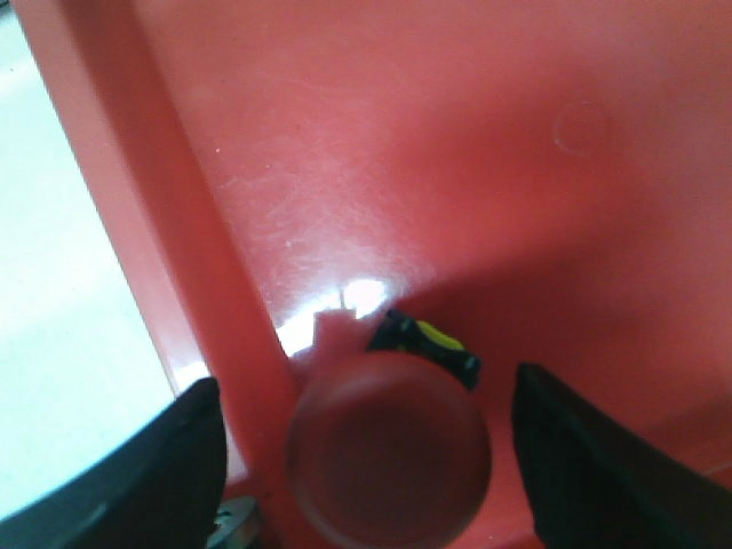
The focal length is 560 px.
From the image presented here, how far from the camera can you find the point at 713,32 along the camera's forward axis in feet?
0.56

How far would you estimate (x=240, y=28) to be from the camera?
0.18 m

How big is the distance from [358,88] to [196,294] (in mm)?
82

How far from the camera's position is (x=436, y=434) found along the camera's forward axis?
101 millimetres

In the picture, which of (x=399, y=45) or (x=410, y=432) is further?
(x=399, y=45)

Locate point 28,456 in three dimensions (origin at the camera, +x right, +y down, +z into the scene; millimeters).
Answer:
(-115, 68, 196)

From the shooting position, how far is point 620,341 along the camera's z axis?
0.17 m

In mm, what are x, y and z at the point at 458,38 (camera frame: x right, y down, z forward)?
(30, -70, 178)

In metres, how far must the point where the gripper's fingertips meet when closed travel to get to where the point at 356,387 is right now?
0.02

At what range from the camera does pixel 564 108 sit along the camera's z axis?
0.17 m

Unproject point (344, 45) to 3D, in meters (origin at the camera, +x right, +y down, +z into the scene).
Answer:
(-0.006, -0.069, 0.182)

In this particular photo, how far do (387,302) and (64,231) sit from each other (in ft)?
0.37

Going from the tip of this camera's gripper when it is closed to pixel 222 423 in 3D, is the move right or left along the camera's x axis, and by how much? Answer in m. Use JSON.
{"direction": "left", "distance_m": 0.030}

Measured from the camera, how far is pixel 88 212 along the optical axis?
193 millimetres

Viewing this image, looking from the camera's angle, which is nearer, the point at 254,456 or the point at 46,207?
the point at 254,456

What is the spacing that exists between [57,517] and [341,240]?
4.87 inches

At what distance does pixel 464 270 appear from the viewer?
0.18 meters

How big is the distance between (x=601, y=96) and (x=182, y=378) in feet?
0.49

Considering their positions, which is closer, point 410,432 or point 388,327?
point 410,432

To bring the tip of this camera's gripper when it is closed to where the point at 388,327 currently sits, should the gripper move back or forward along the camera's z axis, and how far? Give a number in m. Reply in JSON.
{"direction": "forward", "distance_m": 0.052}

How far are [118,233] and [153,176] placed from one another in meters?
0.02

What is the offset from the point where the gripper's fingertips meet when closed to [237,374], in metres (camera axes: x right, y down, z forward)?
(-0.039, 0.001, 0.047)

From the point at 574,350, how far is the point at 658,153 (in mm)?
64

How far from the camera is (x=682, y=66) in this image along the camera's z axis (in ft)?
0.56

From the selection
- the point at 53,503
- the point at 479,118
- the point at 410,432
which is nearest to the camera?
the point at 53,503

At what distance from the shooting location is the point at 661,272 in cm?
17.0

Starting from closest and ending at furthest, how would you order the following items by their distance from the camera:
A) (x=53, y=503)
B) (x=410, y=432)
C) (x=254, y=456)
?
(x=53, y=503) → (x=410, y=432) → (x=254, y=456)
